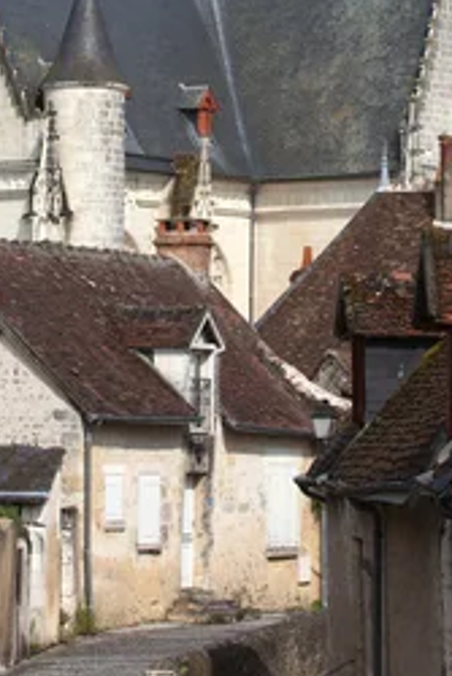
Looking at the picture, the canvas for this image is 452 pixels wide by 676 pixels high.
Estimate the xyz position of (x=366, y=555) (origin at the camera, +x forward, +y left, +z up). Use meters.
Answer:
(21.59, -1.01, -1.56)

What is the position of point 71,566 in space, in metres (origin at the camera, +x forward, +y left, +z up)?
(35.16, 1.81, -2.68)

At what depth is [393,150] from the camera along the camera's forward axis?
230ft

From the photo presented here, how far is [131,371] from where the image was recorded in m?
37.8

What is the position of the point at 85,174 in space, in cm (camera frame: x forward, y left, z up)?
(6519, 309, 358)

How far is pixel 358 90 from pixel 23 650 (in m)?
40.9

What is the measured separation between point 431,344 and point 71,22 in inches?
1713

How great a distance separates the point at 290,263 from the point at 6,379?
35935 mm

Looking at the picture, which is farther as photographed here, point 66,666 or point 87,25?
point 87,25

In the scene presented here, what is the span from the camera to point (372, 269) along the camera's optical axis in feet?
153

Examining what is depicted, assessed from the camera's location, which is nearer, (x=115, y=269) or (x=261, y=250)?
(x=115, y=269)

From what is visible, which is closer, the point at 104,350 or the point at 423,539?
the point at 423,539

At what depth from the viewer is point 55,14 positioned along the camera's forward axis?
68.8m

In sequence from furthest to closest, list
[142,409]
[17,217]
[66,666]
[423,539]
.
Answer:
[17,217]
[142,409]
[66,666]
[423,539]

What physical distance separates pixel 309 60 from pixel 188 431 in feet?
117

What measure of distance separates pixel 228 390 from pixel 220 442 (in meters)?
1.09

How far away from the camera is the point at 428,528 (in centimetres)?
1938

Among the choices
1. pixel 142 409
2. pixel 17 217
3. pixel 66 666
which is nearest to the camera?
pixel 66 666

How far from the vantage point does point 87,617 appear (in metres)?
35.1

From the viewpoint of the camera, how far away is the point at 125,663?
100ft

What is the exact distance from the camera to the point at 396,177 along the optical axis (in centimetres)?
6962

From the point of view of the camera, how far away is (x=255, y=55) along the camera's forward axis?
73900 millimetres

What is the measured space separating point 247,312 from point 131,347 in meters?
34.0
